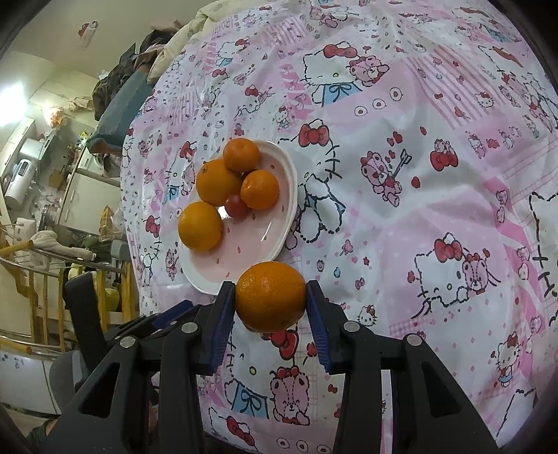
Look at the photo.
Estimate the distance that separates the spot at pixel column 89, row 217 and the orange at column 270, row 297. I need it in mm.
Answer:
approx. 2651 mm
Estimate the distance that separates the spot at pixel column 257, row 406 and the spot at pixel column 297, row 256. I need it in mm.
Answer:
approx. 166 mm
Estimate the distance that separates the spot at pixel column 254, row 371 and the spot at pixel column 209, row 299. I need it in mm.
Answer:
approx. 114 mm
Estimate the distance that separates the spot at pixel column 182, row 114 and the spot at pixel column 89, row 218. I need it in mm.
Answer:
approx. 2266 mm
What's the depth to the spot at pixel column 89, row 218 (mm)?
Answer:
approx. 1782 mm
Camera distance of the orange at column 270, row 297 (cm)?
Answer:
approx. 10.5 cm
